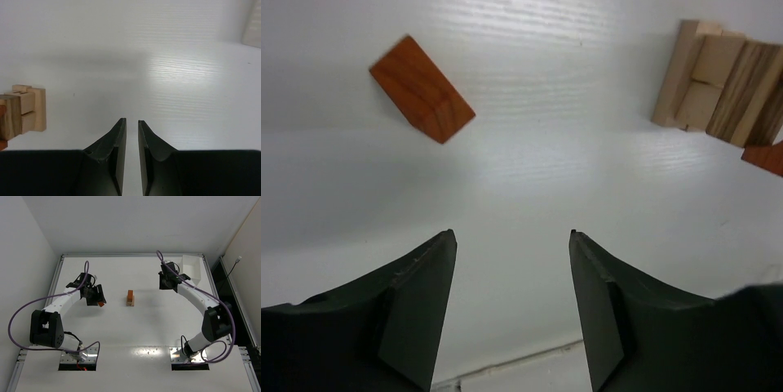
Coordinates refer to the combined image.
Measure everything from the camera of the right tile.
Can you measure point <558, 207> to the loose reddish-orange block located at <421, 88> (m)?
About 0.144 m apart.

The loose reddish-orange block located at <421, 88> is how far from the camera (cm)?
The camera is 16.5 cm from the loose reddish-orange block located at <421, 88>.

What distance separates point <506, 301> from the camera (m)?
Roughly 0.297 m.

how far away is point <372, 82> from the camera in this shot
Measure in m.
Somewhere near 0.173 m.

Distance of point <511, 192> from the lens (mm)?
About 241 mm from the camera.

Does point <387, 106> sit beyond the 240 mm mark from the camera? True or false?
False.

